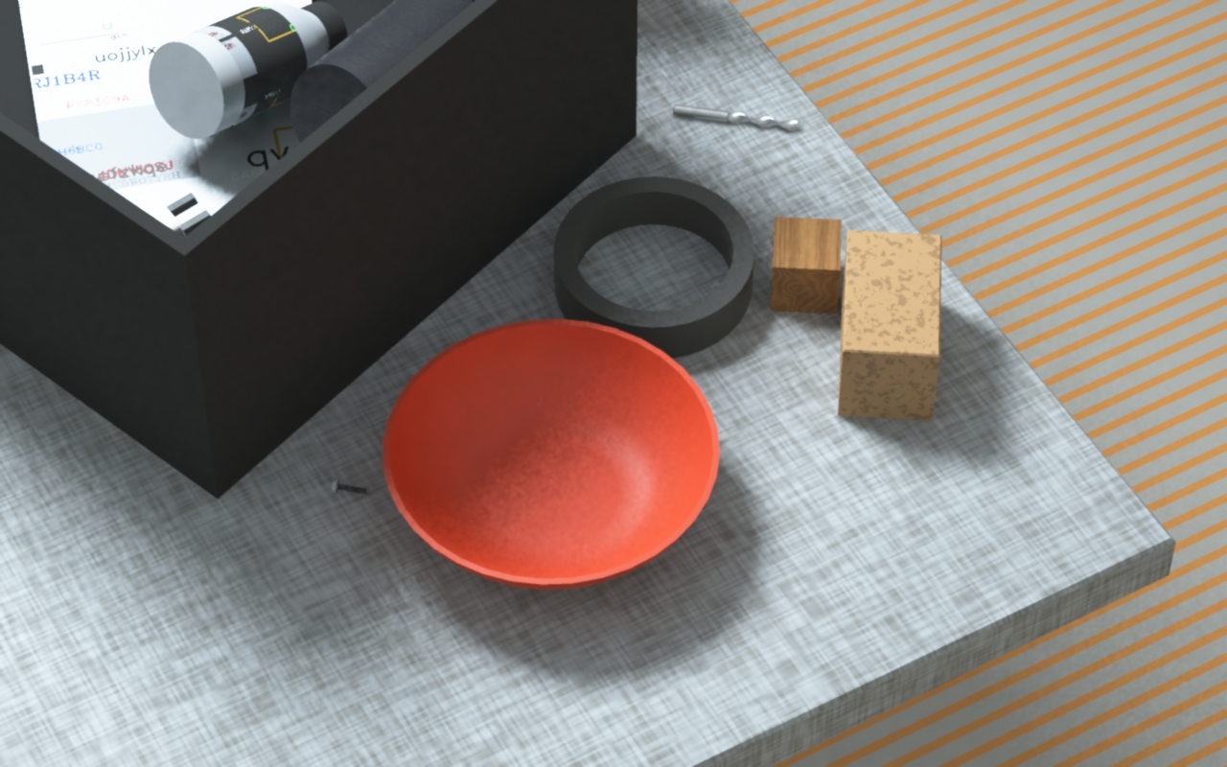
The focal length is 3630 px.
The bolt at (348,488) sits one hundred sixty-seven centimetres from the camera.
In terms of distance to the camera, between the bowl at (550,453) and the surface at (1204,581) the larger belongs to the surface at (1204,581).
Judging by eye, the bottle at (240,64) is one hundred seventy-three centimetres from the camera.
